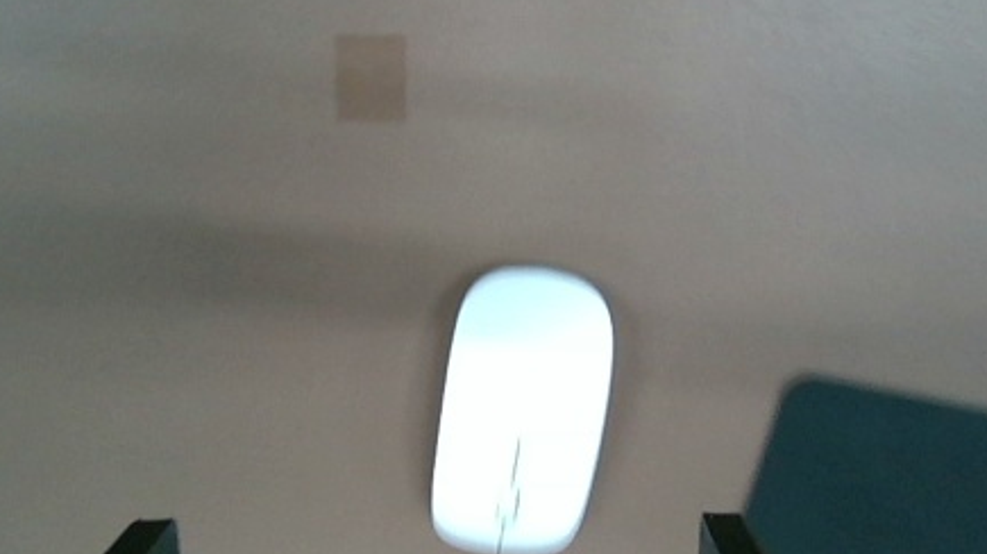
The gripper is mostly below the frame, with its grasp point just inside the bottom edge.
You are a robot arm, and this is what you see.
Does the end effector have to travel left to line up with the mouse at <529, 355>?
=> no
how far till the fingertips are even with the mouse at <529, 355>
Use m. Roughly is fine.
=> about 0.16 m
